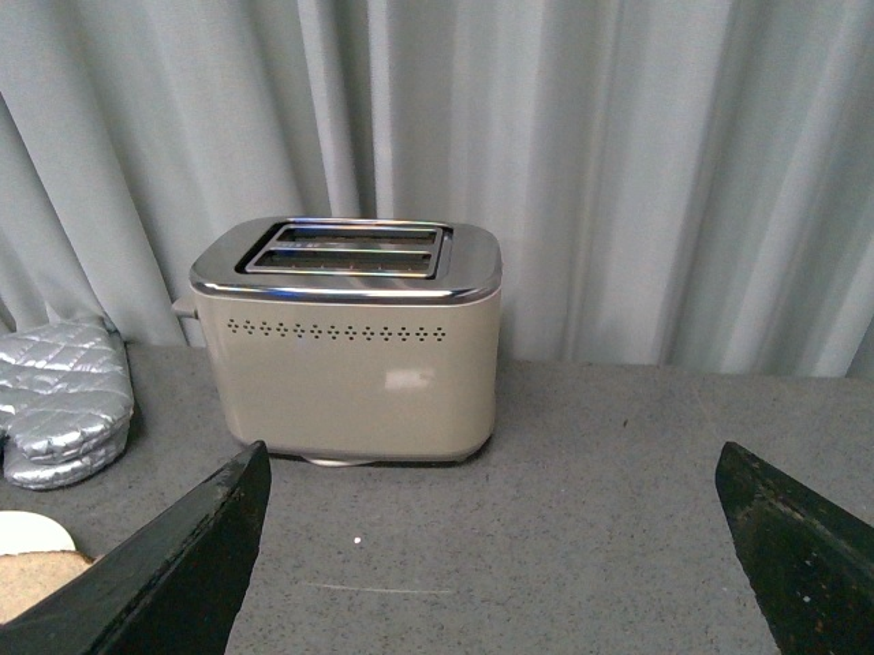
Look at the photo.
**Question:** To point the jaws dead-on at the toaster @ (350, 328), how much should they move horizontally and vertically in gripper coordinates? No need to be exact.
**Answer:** The gripper should go 7cm to the left and 13cm down.

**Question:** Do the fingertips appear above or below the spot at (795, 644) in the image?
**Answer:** In the image, the fingertips are above the spot at (795, 644).

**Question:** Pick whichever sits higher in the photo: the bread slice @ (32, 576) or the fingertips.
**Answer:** In the photo, the fingertips appear higher than the bread slice @ (32, 576).

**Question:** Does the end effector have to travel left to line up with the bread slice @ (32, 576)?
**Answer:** Yes.

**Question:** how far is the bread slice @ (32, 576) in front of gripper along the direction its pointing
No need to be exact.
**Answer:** 17cm.

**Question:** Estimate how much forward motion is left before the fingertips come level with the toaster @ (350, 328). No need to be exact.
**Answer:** About 28cm, forward only.

